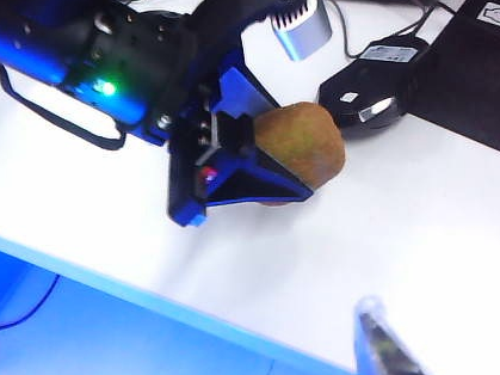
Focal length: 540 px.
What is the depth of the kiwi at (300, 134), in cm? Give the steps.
Actual size ≈ 5.8 cm
Edges: (269, 111), (342, 167)
Size in the image = √((342 - 269)² + (167 - 111)²) = 92 px
Distance from the camera = focal length · actual size / size in the image = 540 · 5.8 / 92 = 34.0 cm
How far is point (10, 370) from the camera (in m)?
1.049
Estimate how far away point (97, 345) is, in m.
1.065
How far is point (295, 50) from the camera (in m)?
0.262
